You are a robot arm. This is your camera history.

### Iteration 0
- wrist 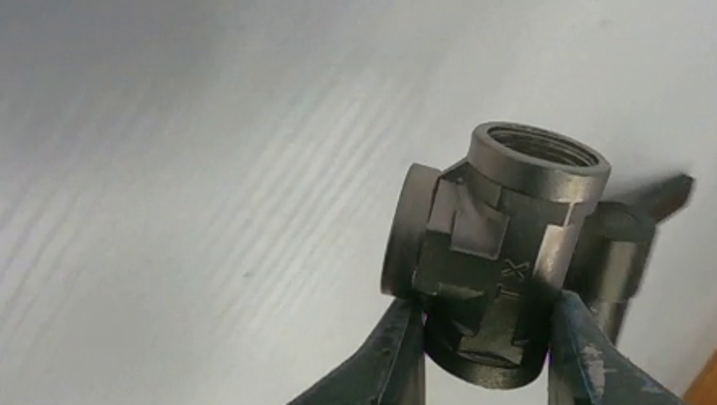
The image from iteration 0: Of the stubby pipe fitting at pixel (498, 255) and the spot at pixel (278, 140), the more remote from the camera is the spot at pixel (278, 140).

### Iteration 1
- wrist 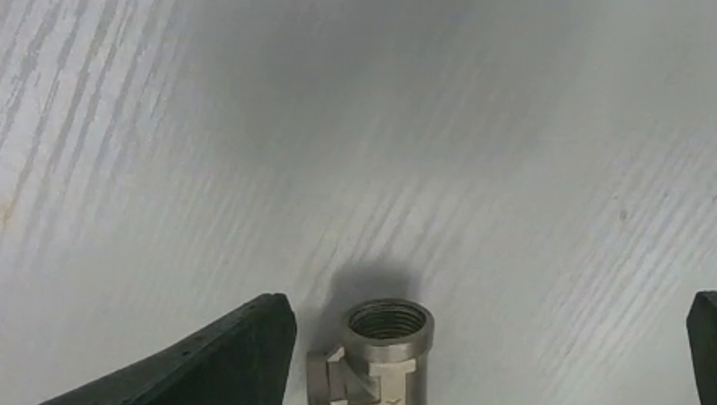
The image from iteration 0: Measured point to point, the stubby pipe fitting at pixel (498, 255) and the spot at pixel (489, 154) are two centimetres apart.
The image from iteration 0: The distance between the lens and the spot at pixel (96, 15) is fifteen centimetres.

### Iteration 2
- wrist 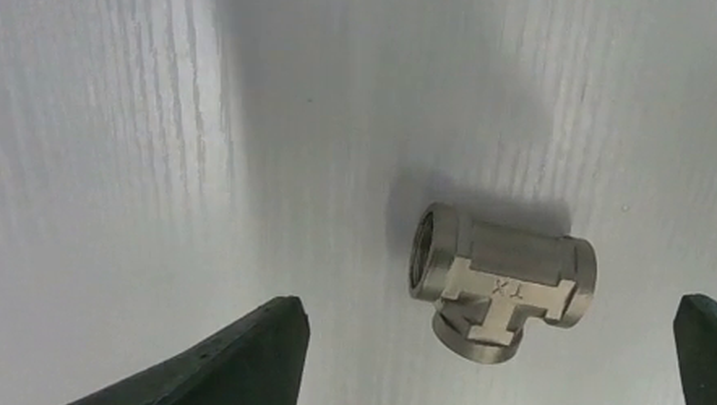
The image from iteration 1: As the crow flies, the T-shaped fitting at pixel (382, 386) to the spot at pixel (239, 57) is nine centimetres.

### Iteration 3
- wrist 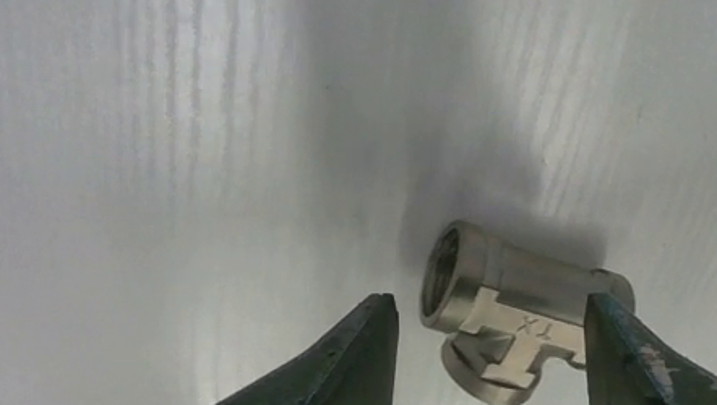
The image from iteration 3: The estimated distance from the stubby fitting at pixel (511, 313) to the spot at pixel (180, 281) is eight centimetres.

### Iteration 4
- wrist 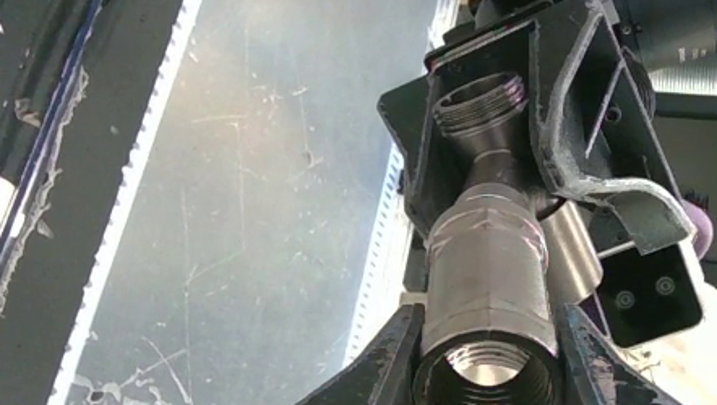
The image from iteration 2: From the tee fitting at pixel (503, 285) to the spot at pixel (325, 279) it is five centimetres.
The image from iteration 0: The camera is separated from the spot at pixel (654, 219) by twenty-five centimetres.
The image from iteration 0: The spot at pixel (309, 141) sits nineteen centimetres from the camera.
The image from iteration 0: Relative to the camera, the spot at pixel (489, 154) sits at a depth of twelve centimetres.
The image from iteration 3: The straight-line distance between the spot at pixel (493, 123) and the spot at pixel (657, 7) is four centimetres.
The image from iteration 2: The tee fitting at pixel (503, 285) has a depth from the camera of eighteen centimetres.
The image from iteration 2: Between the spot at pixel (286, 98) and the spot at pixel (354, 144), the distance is two centimetres.
